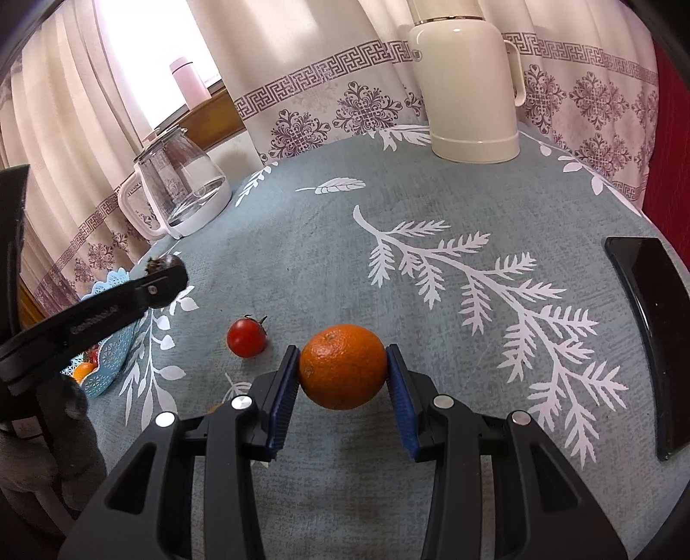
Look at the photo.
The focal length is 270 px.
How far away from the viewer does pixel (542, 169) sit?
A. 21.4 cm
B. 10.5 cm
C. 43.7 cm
A.

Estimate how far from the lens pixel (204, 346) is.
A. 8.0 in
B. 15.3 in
A.

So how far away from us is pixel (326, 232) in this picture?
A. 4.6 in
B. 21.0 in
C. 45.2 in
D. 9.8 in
D.

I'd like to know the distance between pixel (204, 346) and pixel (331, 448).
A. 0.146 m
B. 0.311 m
A.

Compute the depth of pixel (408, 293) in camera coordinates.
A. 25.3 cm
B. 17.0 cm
B.

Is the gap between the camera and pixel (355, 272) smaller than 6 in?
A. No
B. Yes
A.

